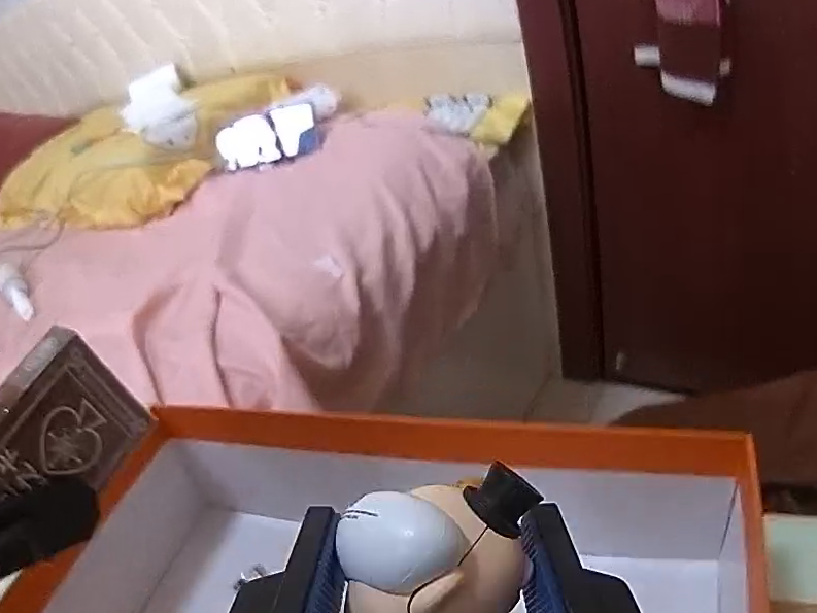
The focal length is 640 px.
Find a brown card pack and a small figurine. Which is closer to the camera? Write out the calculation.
Brown card pack: pixel (61, 415), depth ≈ 15.8 cm
Small figurine: pixel (433, 564), depth ≈ 10.0 cm
Depths: 10.0 < 15.8
Answer: small figurine
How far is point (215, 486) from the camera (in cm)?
27.7
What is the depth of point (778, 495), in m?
0.56
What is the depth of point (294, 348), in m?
0.51
